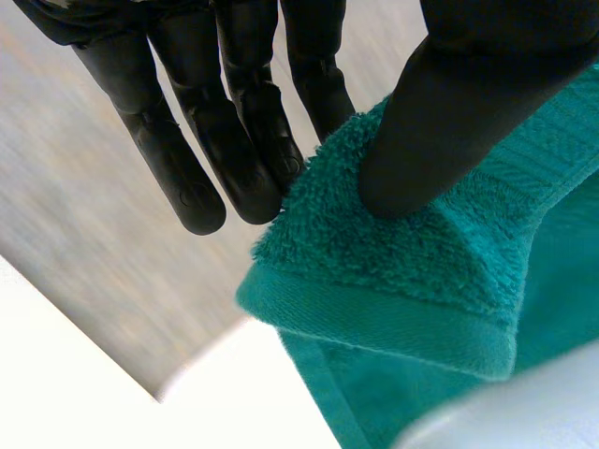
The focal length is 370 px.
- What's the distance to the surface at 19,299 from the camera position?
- 22 inches.
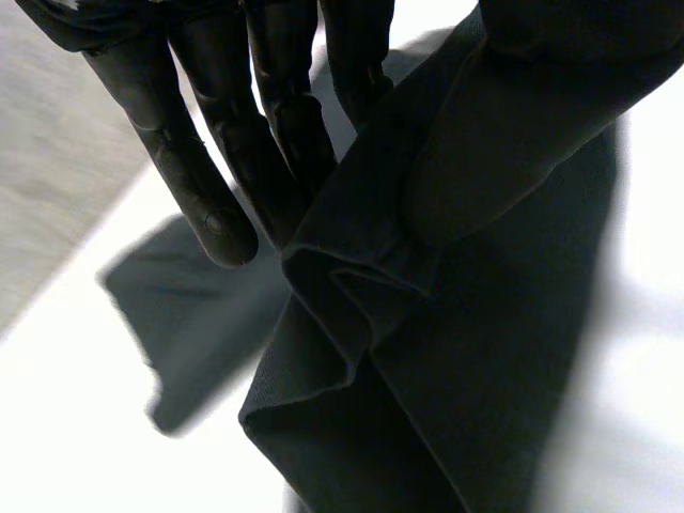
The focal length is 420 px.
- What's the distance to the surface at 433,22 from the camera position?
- 18 inches.
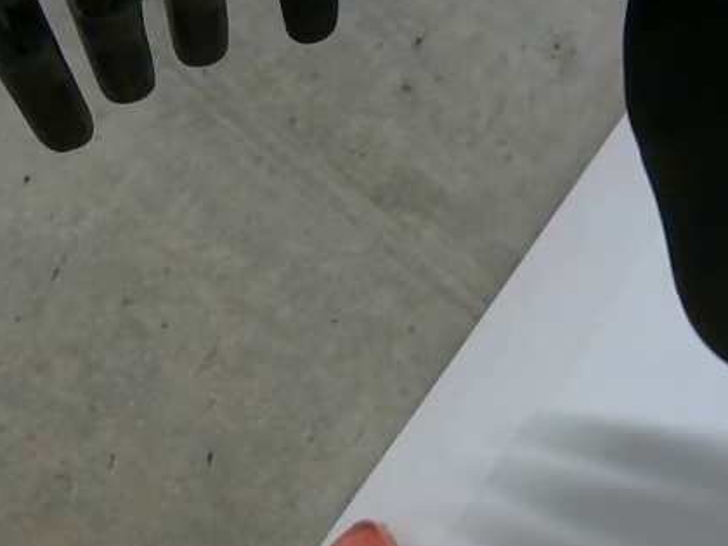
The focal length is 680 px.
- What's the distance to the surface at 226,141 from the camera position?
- 19 inches.
